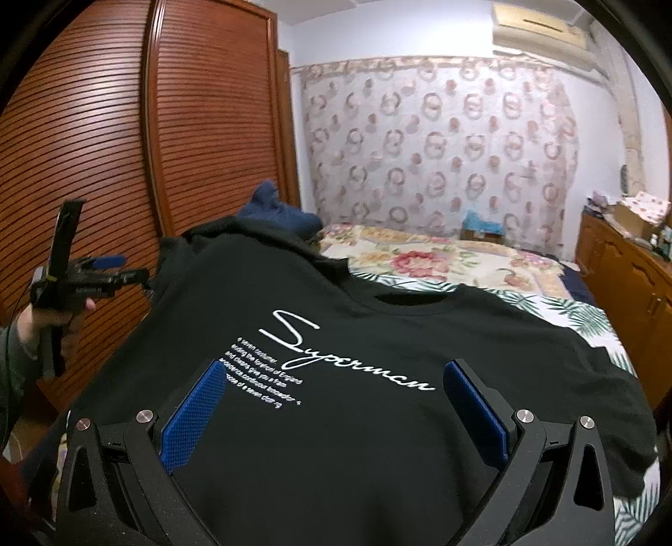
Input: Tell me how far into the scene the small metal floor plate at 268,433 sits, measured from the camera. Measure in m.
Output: I'd need a view that shows the small metal floor plate, and this one doesn't.
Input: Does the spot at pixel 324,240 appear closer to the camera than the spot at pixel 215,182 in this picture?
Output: No.
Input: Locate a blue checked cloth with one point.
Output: This image doesn't seem to have a blue checked cloth in it.
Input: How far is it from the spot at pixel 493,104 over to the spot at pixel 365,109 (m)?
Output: 1.04 metres.
